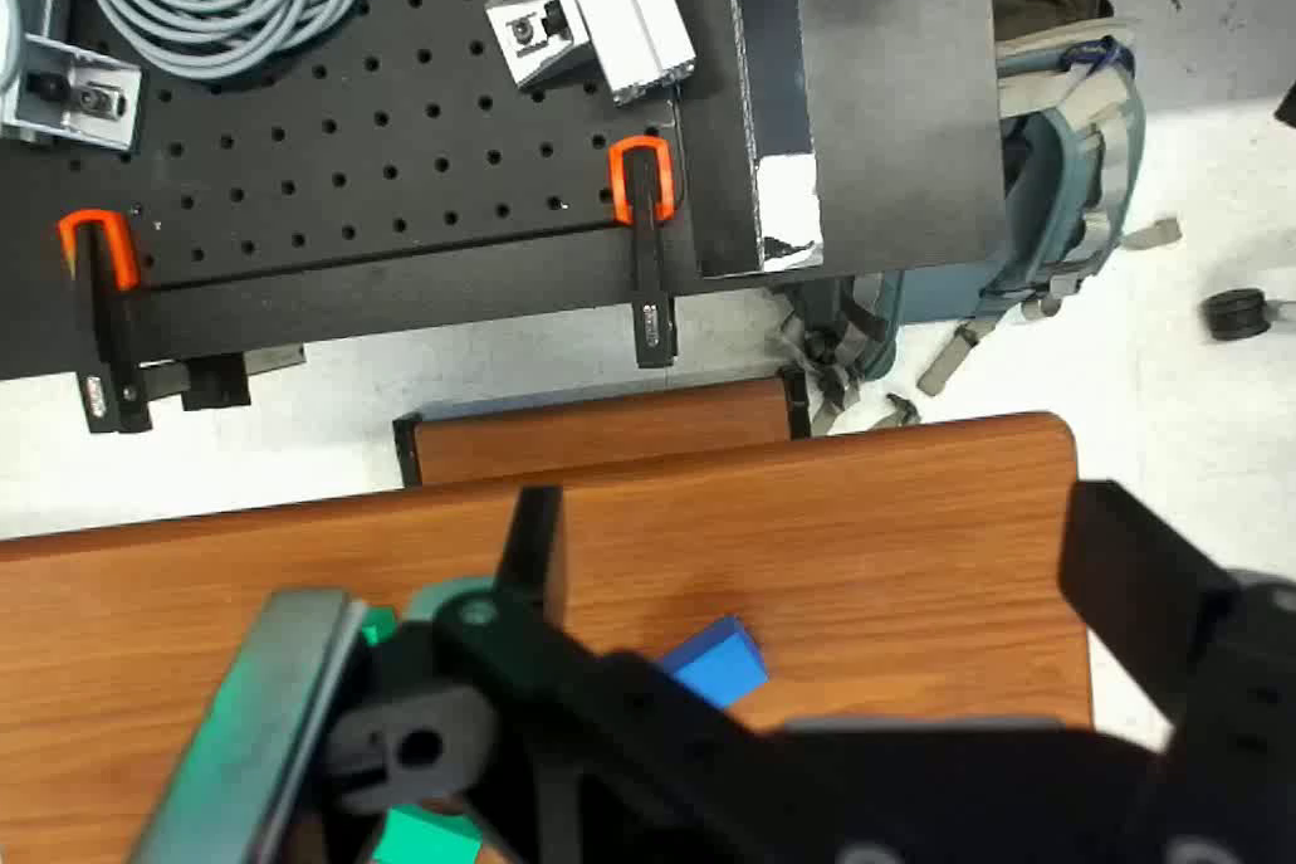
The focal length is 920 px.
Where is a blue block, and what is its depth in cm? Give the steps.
Pixel: (717, 664)
Edge pixels: (695, 636), (737, 699)
Span in pixels = sqrt((737 - 695)^2 + (699 - 636)^2) = 76 px
Actual span ≈ 3.6 cm
Depth = focal length * actual span / span in pixels = 920 * 3.6 / 76 = 43.6 cm
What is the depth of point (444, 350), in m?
1.180
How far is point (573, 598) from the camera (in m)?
0.474
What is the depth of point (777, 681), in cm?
48.2
